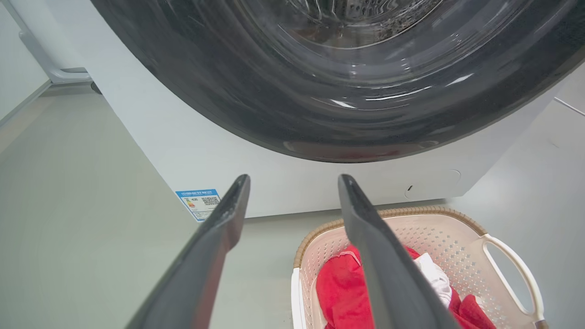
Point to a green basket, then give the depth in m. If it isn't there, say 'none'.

none

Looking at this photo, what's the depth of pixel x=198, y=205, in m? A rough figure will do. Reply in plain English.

The camera's distance to pixel x=198, y=205 comes out to 0.37 meters.

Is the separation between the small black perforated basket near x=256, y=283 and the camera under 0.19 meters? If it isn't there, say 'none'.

none

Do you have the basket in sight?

Yes

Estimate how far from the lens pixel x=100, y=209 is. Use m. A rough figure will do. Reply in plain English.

Relative to the camera, pixel x=100, y=209 sits at a depth of 0.47 meters.

